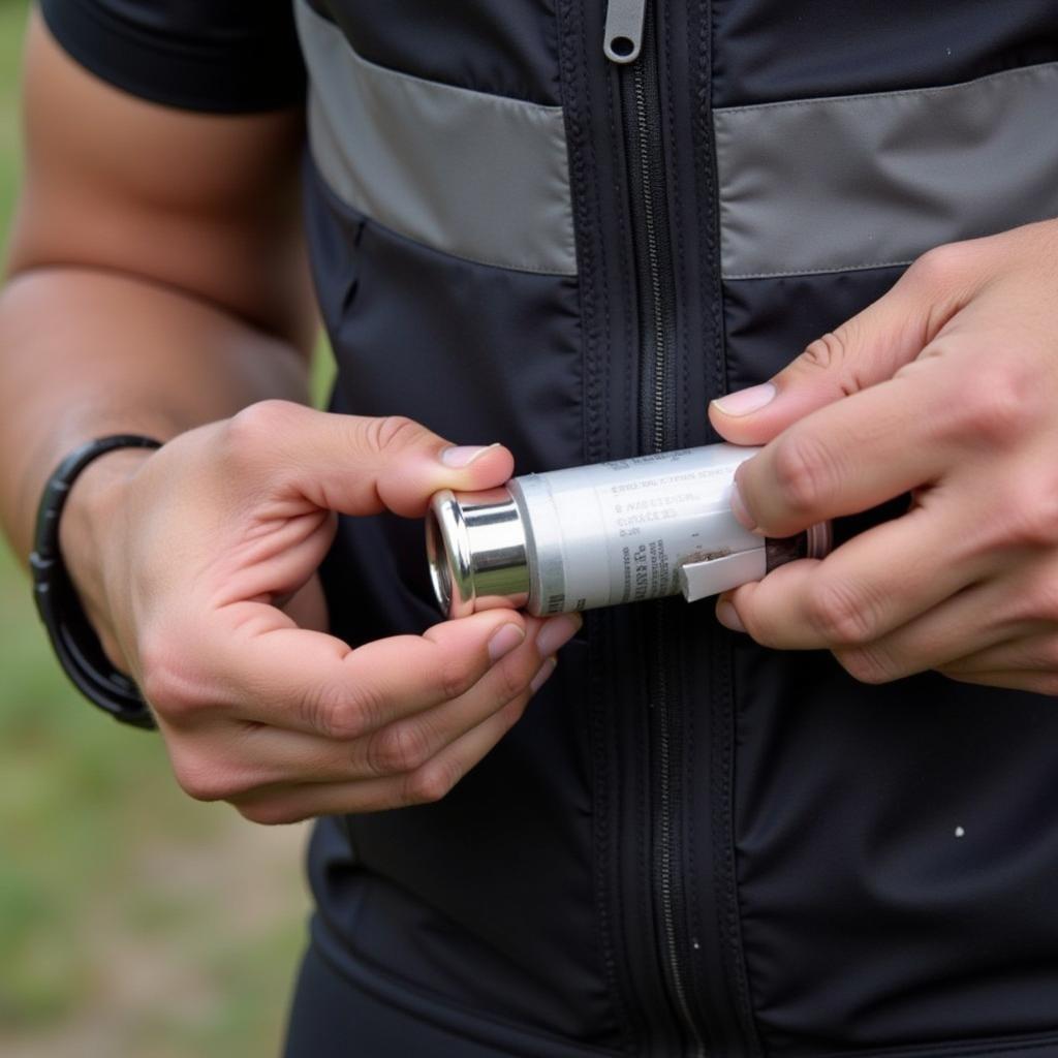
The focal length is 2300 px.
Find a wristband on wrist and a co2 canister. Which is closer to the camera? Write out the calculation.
Wristband on wrist: at (66, 597), depth ≈ 61.4 cm
Co2 canister: at (601, 536), depth ≈ 50.2 cm
Comparison: 50.2 < 61.4
Closer to the camera: co2 canister
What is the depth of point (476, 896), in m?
0.58
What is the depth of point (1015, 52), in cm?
50.6
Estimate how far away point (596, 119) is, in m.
0.52
